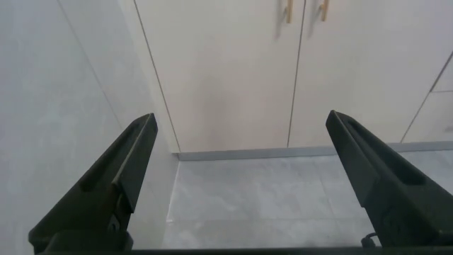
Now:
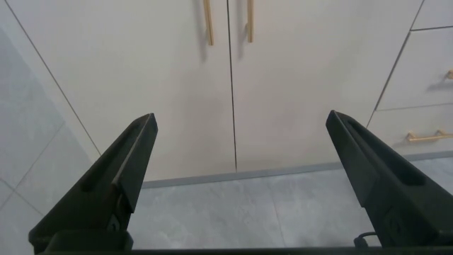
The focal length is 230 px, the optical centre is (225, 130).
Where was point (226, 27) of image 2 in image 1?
[303, 7]
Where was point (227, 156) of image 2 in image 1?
[282, 131]
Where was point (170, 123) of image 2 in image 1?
[238, 95]
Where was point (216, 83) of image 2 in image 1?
[285, 59]
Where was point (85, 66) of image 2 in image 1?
[180, 39]
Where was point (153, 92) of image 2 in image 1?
[230, 65]
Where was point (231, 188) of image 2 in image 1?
[279, 164]
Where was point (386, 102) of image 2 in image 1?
[441, 84]
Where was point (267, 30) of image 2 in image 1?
[338, 11]
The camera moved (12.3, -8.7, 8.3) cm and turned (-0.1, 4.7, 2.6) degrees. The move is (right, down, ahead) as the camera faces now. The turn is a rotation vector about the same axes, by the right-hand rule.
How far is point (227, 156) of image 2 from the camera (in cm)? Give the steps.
In image 1: (282, 131)
Lens distortion: small
Without the rotation = (282, 131) rotated by (0.1, -4.7, -2.6) degrees = (262, 128)
Parallax in x = 262 − 227 = 35 px
Pixels from centre = 262 − 225 = 37 px
Depth = (focal length × move right − pixels from centre × move ahead) ÷ parallax = (230 × 12.3 − 37 × 8.3) ÷ 35 = (2829 − 307.1) ÷ 35 = 2521.9 ÷ 35 = 72.1 cm
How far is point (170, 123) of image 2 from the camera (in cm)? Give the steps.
In image 1: (238, 95)
Lens distortion: small
Without the rotation = (238, 95) rotated by (0.1, -4.7, -2.6) degrees = (218, 94)
Parallax in x = 218 − 170 = 48 px
Pixels from centre = 218 − 225 = -7 px
Depth = (focal length × move right − pixels from centre × move ahead) ÷ parallax = (230 × 12.3 − (-7) × 8.3) ÷ 48 = (2829 − (-58.1)) ÷ 48 = 2887.1 ÷ 48 = 60.1 cm
